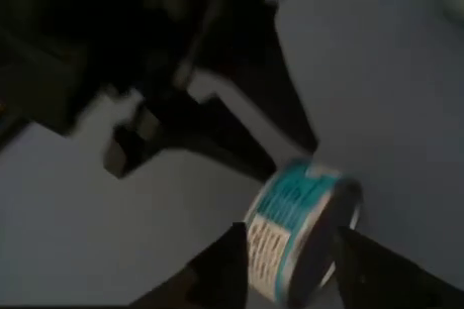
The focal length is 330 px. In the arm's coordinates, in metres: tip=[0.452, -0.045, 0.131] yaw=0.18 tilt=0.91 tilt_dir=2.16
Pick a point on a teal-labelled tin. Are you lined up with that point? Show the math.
Teal-labelled tin: at (301, 242)
Where the gripper would land, going straight down: (372, 291)
Error right in the picture ≈ -0.013 m
Error up in the picture ≈ 0.011 m
Picture right, in the arm's axes = (cos(yaw), sin(yaw)) = (cos(0.18), sin(0.18)) = (0.984, 0.179)
Picture up, in the arm's axes = (-sin(yaw), cos(yaw)) = (-0.179, 0.984)
Move = error right × picture right + error up × picture up = -0.013 × (0.984, 0.179) + 0.011 × (-0.179, 0.984) = (-0.015, 0.008) m
Goal = tip + move = (0.452, -0.045) + (-0.015, 0.008) = (0.437, -0.037) m
Length of the move = √((-0.015)² + 0.008²) = 0.017 m
Lined up (within 0.02 m)? 0.017 < 0.02, so yes
